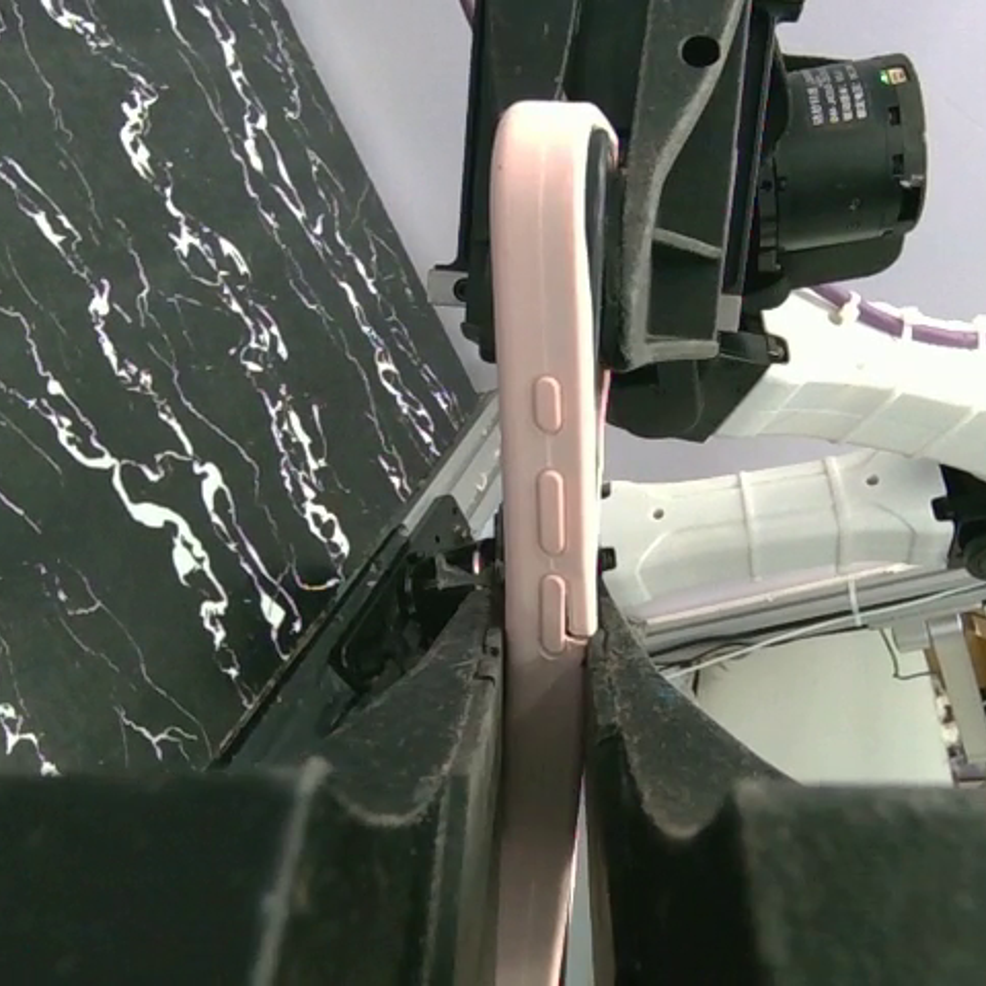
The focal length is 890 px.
Distance of the pink phone case located at [545, 319] from the lens?
[a] 10.6 cm
[b] 23.1 cm
a
How far do the fingertips need to slide left or right to match up with the pink phone case located at [545, 319], in cm?
right by 0.1 cm
